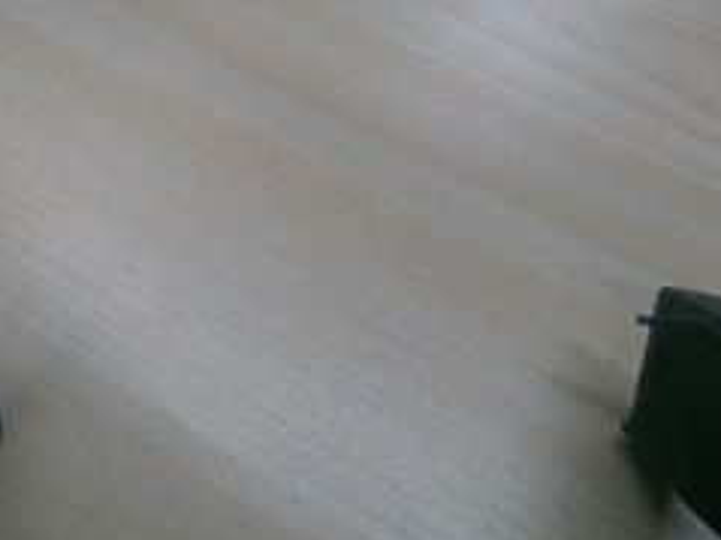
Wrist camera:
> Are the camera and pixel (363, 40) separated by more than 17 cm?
No.
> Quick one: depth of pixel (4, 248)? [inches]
About 4.0 in.
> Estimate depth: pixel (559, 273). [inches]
About 4.6 in.
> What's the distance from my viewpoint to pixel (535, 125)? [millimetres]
About 130 mm.
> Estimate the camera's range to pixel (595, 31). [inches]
About 5.7 in.
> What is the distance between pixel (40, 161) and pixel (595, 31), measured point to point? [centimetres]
About 11.4 cm.
